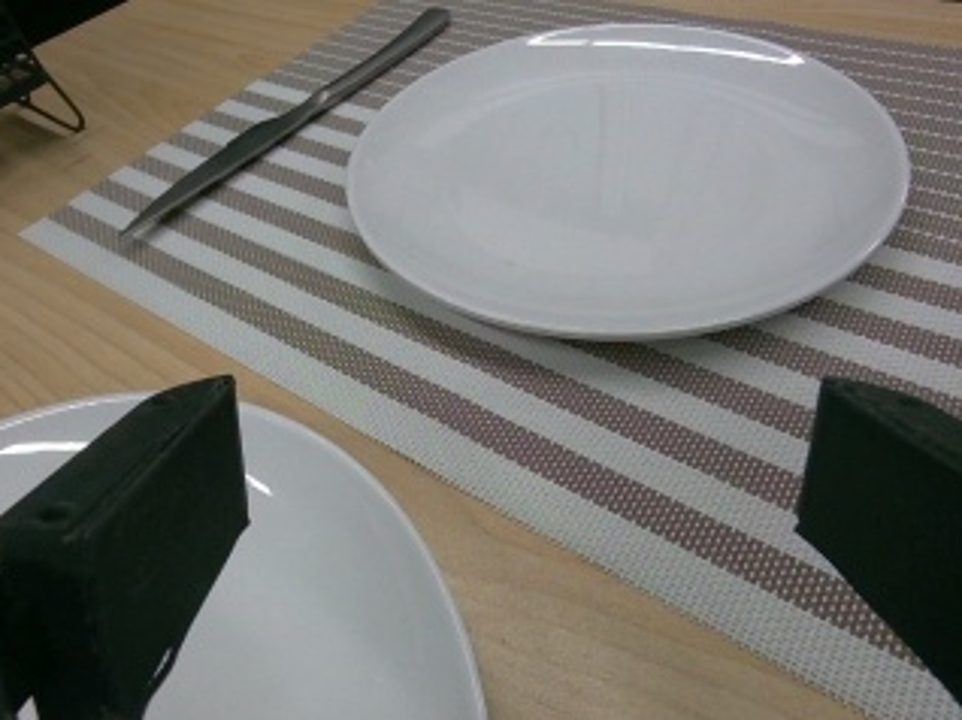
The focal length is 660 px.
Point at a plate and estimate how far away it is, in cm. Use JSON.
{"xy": [624, 180], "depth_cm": 25.5}
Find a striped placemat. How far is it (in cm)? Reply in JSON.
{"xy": [627, 443], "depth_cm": 18.3}
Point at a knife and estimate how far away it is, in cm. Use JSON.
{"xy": [264, 137], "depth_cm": 30.9}
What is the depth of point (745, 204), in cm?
23.6
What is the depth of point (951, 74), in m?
0.283
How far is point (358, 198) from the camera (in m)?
0.245
